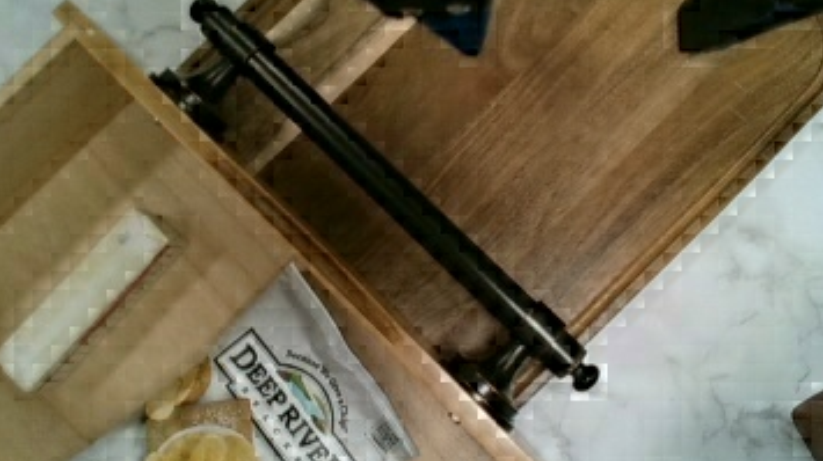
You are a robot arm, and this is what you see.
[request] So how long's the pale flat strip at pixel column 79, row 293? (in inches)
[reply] 4.4 in
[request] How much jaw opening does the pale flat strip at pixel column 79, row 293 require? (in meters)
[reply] 0.030 m
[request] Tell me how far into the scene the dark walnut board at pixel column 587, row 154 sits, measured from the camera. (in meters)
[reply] 0.453 m
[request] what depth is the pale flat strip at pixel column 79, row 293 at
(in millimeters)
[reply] 400 mm
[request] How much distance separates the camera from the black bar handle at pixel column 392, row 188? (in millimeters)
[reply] 383 mm
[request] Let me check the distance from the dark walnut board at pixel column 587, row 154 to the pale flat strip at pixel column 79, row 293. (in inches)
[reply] 12.2 in
